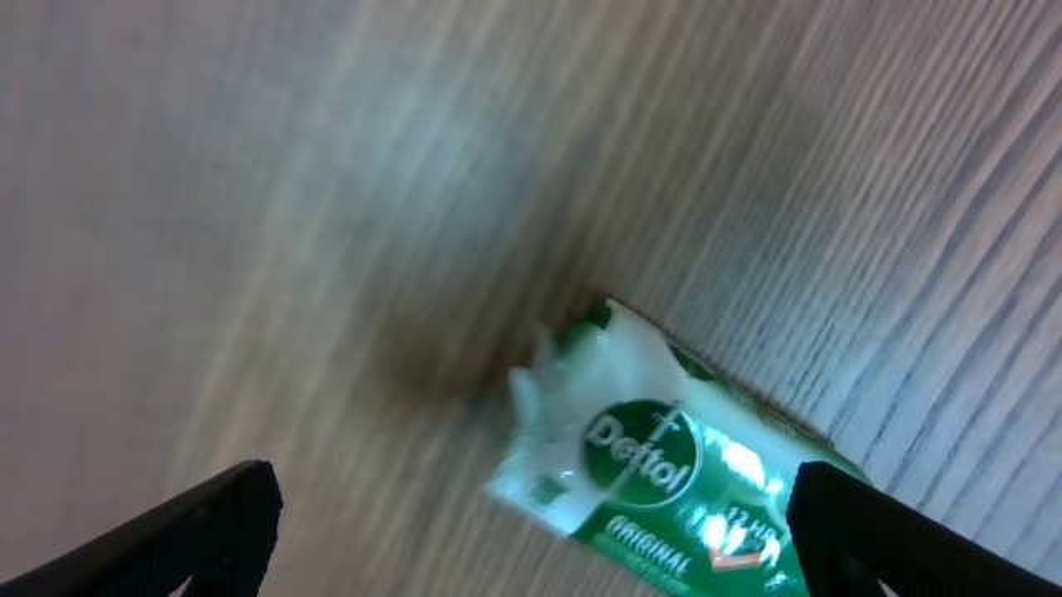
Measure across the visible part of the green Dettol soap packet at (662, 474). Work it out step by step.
Actual size ≈ 5.3 cm
Opposite edges: (614, 559), (719, 376)
Size in pixels = √((719 - 614)² + (559 - 376)²) = 211 px
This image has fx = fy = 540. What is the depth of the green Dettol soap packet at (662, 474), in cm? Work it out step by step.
Distance = focal length × actual size / size in pixels = 540 × 5.3 / 211 = 13.6 cm
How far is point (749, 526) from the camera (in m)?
0.13
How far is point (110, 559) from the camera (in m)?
0.06
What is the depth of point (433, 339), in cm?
15.8
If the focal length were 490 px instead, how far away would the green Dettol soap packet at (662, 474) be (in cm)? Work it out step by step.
Distance = focal length × actual size / size in pixels = 490 × 5.3 / 211 = 12.3 cm
